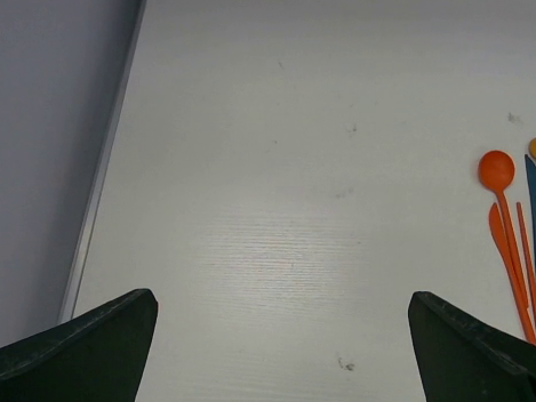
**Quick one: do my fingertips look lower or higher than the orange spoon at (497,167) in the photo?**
lower

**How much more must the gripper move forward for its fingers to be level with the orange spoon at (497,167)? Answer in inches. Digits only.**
11.8

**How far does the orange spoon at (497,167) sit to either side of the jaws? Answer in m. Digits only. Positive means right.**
0.224

